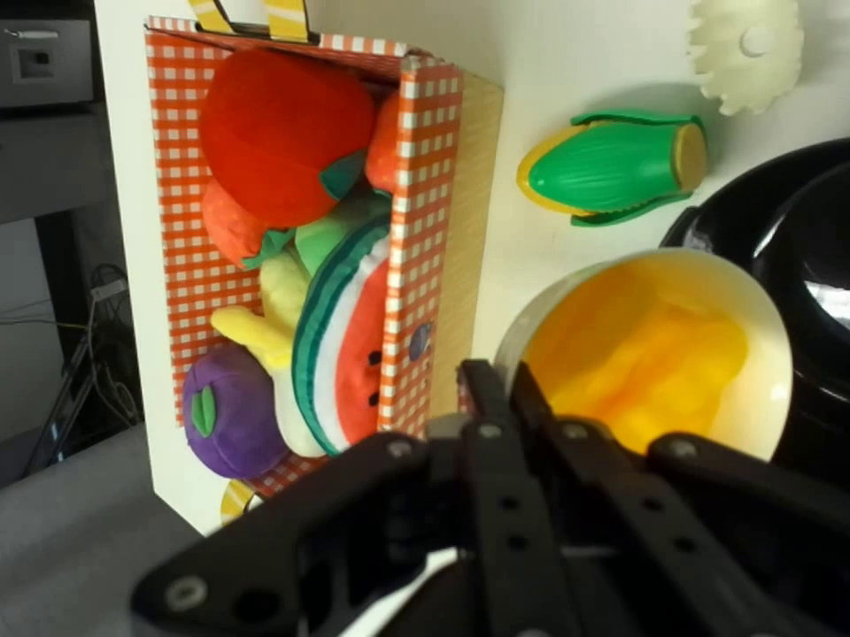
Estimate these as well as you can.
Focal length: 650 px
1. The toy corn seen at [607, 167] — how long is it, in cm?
7.6 centimeters
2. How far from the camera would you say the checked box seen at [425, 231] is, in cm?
28.5 centimeters
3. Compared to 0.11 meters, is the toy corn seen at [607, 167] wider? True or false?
false
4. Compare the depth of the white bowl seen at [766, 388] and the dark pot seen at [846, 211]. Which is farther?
the dark pot
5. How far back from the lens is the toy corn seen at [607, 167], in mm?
259 millimeters
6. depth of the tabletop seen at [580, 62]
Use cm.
29.0 centimeters
